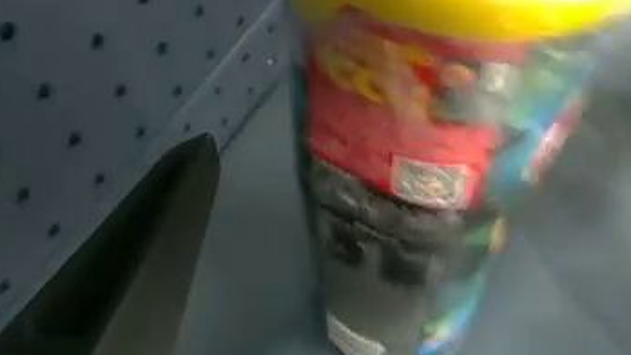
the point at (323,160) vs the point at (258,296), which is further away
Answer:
The point at (258,296) is farther.
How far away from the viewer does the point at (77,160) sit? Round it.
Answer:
I'd estimate 22 cm.
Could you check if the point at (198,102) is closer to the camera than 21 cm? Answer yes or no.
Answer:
no
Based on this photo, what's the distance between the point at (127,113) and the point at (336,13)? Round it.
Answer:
Estimated: 16 cm.
